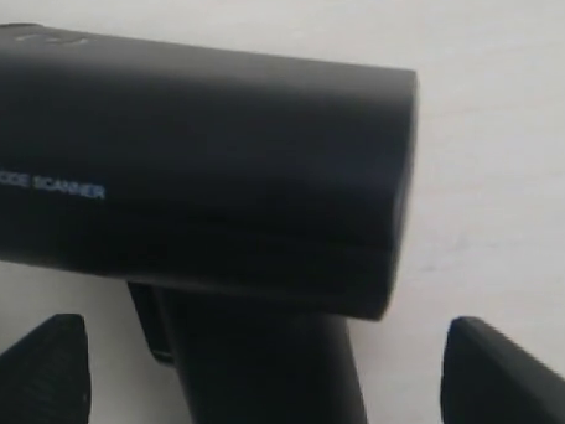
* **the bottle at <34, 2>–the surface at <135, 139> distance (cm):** Not in frame
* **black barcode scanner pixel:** <155, 151>
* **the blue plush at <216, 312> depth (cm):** Blue plush not found
